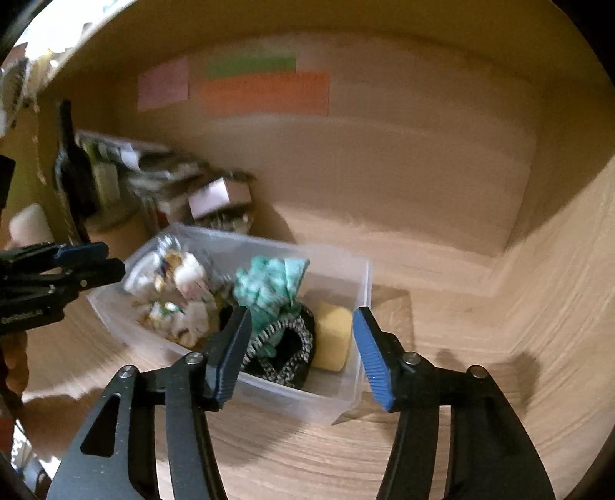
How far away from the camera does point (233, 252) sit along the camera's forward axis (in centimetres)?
28.5

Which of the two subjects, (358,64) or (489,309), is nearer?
(358,64)

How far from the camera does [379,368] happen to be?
76mm

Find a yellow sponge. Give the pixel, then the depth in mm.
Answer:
[334, 338], 212 mm

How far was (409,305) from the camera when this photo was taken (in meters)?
0.291

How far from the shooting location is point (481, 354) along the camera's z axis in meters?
0.217

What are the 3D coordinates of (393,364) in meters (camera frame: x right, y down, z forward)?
(0.032, 0.039, 0.073)

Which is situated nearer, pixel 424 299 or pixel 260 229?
pixel 424 299

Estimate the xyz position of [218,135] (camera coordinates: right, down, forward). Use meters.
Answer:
(-0.133, -0.192, 0.332)

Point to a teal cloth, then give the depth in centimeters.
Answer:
[269, 288], 20.0 centimeters

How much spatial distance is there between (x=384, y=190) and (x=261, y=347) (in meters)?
0.261

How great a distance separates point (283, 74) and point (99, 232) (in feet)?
1.032

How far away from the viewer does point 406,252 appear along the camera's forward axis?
0.349 m

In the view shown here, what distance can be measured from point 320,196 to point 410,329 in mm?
224

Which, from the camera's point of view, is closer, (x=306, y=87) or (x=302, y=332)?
(x=302, y=332)

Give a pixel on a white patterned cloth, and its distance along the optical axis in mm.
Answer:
[180,296], 199 mm

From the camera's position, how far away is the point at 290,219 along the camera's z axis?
0.380 metres

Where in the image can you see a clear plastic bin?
[345, 400]

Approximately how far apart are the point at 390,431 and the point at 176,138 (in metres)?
0.519

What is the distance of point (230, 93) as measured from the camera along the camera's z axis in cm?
28.8

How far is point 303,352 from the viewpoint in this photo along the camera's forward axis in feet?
0.607
